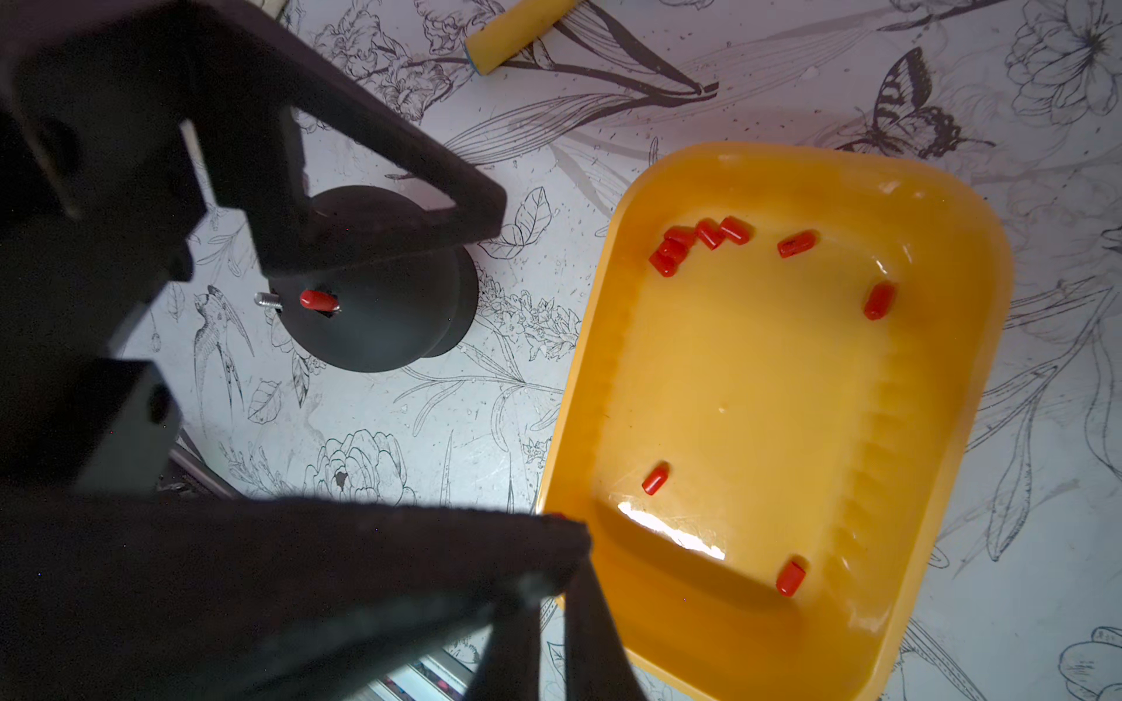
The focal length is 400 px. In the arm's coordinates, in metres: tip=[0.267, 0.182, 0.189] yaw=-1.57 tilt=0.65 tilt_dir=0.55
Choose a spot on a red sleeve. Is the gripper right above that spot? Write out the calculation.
Red sleeve: pixel (318, 300)
Where the gripper would land: (653, 448)
Offset right in the image ≈ -0.159 m
Offset up in the image ≈ 0.080 m
Image right, in the arm's axes = (cos(yaw), sin(yaw)) = (cos(-1.57), sin(-1.57)) = (0.001, -1.000)
Image up, in the arm's axes = (-sin(yaw), cos(yaw)) = (1.000, 0.001)
Move = offset right × image right + offset up × image up = -0.159 × (0.001, -1.000) + 0.080 × (1.000, 0.001) = (0.080, 0.159) m
Target = tip + move = (0.267, 0.182) + (0.080, 0.159) = (0.347, 0.341) m
Distance to move = √(0.080² + 0.159²) = 0.178 m
Lined up (within 0.02 m)? 0.178 ≥ 0.02, so no
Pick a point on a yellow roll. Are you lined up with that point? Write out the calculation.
Yellow roll: pixel (516, 24)
Where the gripper would land: (653, 448)
Offset right in the image ≈ -0.091 m
Offset up in the image ≈ 0.285 m
Image right, in the arm's axes = (cos(yaw), sin(yaw)) = (cos(-1.57), sin(-1.57)) = (0.001, -1.000)
Image up, in the arm's axes = (-sin(yaw), cos(yaw)) = (1.000, 0.001)
Move = offset right × image right + offset up × image up = -0.091 × (0.001, -1.000) + 0.285 × (1.000, 0.001) = (0.285, 0.091) m
Target = tip + move = (0.267, 0.182) + (0.285, 0.091) = (0.552, 0.273) m
Distance to move = √(0.285² + 0.091²) = 0.299 m
Lined up (within 0.02 m)? 0.299 ≥ 0.02, so no
